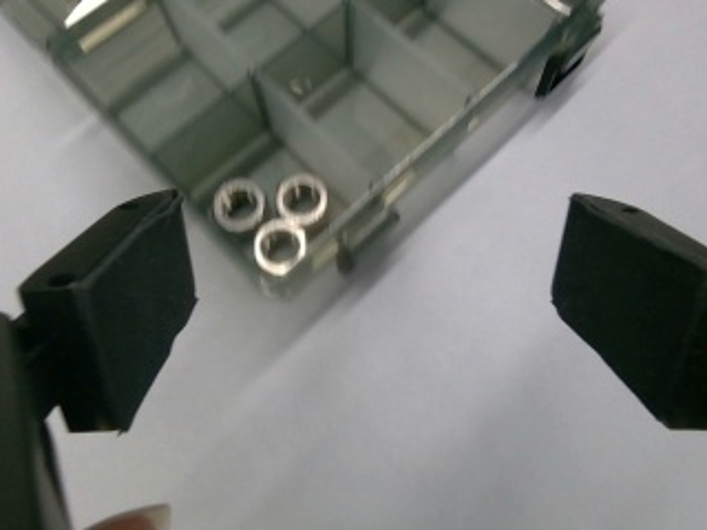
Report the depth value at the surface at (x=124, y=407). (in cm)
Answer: 7.6
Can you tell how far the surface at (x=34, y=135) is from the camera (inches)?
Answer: 8.2
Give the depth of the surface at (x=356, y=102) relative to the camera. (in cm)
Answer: 21.5
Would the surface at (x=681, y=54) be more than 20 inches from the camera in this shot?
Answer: no
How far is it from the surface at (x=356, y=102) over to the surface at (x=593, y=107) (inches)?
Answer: 4.2
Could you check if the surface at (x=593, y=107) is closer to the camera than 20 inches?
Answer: yes
